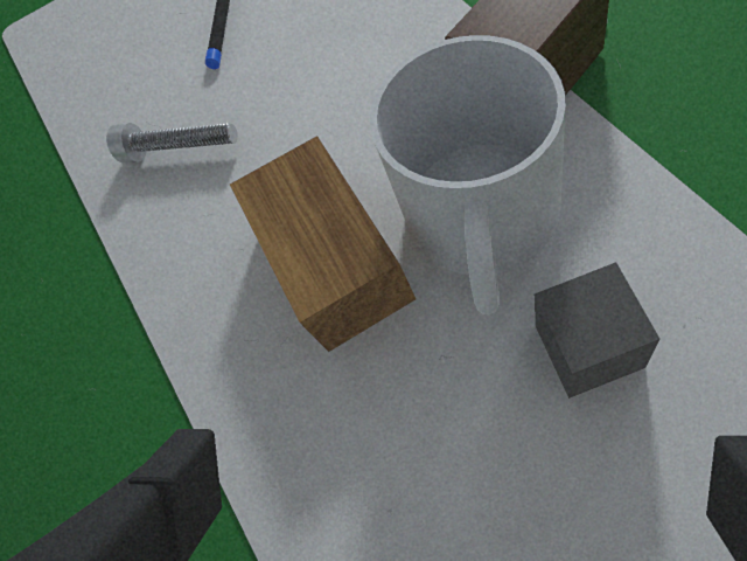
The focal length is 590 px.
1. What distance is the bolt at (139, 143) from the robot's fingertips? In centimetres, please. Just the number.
31.4
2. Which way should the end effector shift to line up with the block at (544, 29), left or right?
right
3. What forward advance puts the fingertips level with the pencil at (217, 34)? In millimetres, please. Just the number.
303
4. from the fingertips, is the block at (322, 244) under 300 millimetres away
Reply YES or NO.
YES.
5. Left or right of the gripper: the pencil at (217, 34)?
left
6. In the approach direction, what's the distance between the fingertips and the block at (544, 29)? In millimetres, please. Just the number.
194
